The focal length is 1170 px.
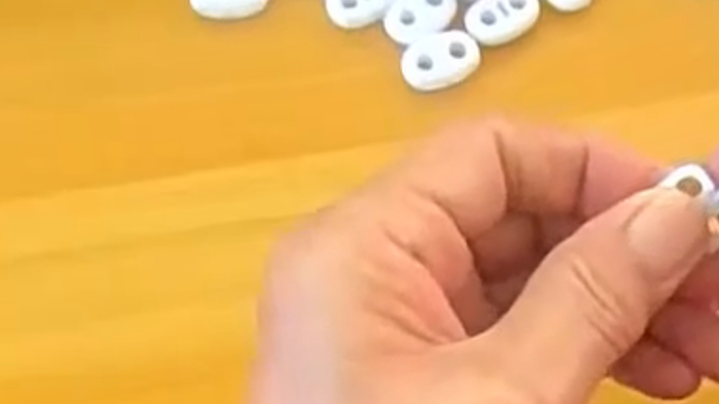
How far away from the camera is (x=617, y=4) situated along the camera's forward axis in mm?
347

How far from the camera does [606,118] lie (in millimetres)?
336

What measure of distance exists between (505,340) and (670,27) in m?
0.172

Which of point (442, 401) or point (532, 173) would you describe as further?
point (532, 173)

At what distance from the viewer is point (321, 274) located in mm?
214

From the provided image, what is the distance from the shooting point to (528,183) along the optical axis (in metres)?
0.232

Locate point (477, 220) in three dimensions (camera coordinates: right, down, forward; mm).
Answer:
(23, 4, 229)

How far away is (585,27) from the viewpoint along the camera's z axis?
34.5cm

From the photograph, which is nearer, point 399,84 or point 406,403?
point 406,403

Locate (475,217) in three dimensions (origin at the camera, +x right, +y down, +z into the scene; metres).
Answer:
(0.023, 0.003, 0.229)

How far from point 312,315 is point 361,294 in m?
0.010

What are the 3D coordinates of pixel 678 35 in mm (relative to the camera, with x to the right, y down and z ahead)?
(95, -50, 345)

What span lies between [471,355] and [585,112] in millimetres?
149

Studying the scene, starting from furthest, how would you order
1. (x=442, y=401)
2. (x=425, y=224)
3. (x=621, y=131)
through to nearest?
(x=621, y=131), (x=425, y=224), (x=442, y=401)

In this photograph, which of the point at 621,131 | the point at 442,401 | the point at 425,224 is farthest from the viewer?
the point at 621,131

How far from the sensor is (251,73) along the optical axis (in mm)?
340

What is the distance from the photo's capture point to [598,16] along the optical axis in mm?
346

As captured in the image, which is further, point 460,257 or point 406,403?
point 460,257

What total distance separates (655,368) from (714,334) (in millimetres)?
15

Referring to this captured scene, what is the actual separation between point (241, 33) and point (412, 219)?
143 mm

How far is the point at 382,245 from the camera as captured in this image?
0.699ft

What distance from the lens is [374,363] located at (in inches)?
8.10

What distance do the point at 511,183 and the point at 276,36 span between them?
0.131 m
